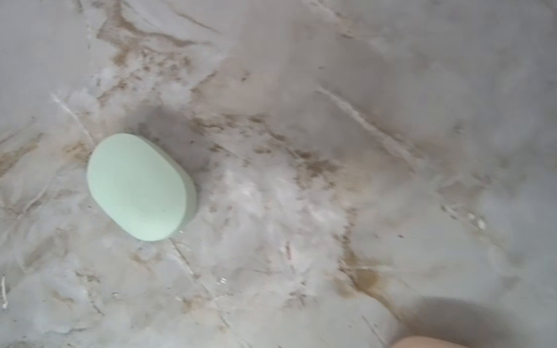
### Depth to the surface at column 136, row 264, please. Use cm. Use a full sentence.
The surface at column 136, row 264 lies at roughly 19.7 centimeters from the camera.

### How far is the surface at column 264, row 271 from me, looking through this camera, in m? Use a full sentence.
In camera coordinates, the surface at column 264, row 271 has a depth of 0.191 meters.

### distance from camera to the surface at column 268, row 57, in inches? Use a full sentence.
Along the camera's viewing axis, the surface at column 268, row 57 is 7.7 inches out.

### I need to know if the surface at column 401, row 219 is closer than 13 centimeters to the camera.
no

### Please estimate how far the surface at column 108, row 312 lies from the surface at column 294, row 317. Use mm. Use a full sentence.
The Euclidean distance from the surface at column 108, row 312 to the surface at column 294, row 317 measures 109 millimeters.

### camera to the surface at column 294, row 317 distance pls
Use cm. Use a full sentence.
The distance from the camera to the surface at column 294, row 317 is 18.8 centimeters.

